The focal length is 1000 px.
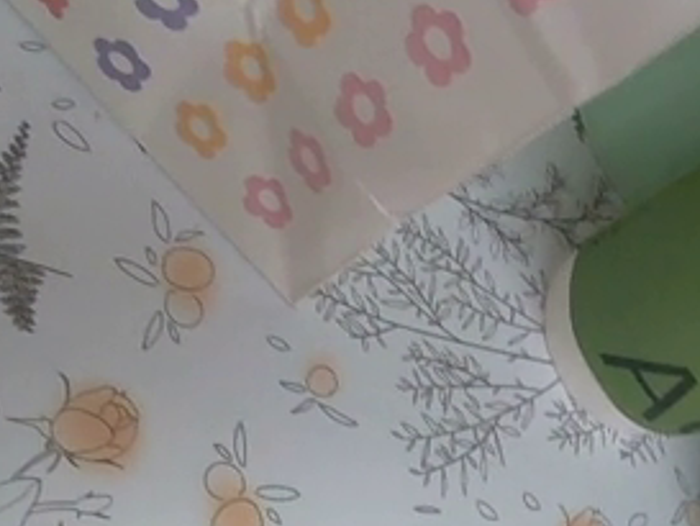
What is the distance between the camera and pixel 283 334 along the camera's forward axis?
249 mm

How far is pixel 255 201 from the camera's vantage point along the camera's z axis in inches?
9.35

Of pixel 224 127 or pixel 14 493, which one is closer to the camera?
pixel 14 493

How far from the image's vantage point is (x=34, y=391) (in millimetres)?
214

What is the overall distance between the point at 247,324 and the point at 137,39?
7.1 cm

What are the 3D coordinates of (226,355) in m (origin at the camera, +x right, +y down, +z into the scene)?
(-0.029, 0.022, 0.239)

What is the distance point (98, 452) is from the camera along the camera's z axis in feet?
0.707

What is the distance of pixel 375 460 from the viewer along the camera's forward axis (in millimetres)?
250

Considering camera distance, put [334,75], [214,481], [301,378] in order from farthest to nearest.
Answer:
[301,378]
[214,481]
[334,75]

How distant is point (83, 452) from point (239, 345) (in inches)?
1.83

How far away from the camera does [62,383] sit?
217 mm

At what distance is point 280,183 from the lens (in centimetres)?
22.9

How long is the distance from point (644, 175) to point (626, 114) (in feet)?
0.067

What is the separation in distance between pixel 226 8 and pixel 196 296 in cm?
6.9

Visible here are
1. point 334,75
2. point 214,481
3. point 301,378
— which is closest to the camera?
point 334,75

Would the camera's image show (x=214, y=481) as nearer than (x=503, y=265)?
Yes

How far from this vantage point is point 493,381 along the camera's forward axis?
27.7 cm

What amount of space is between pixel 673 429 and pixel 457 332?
66mm

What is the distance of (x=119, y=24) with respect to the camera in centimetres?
22.0

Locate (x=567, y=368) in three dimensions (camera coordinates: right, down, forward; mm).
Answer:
(63, 30, 284)

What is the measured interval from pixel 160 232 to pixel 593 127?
157 millimetres

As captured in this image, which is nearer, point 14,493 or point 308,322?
point 14,493

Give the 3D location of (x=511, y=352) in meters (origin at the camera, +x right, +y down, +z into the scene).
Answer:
(0.046, 0.026, 0.284)
